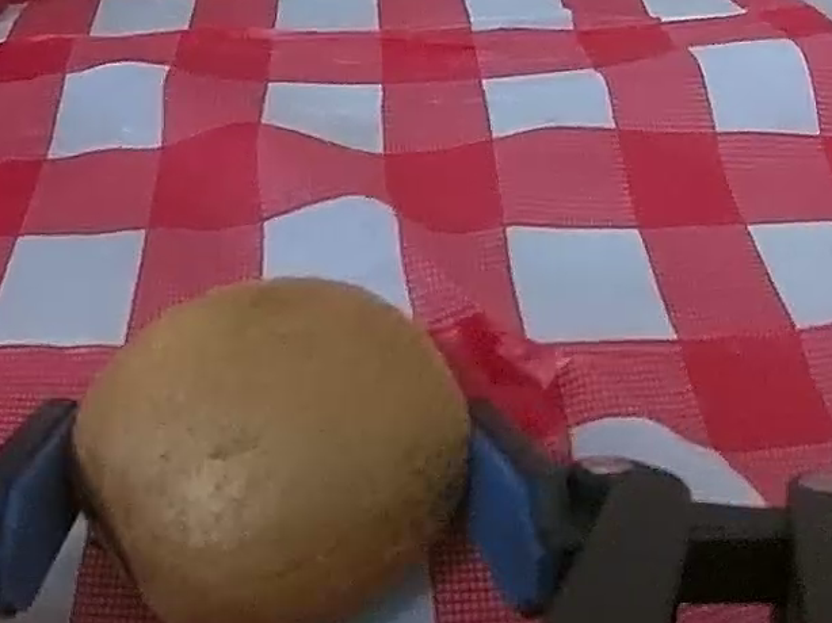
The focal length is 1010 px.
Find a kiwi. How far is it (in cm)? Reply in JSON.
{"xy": [277, 446], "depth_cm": 12.3}
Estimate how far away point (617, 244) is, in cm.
20.4
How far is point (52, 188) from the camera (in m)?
0.236
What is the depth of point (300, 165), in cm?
23.1
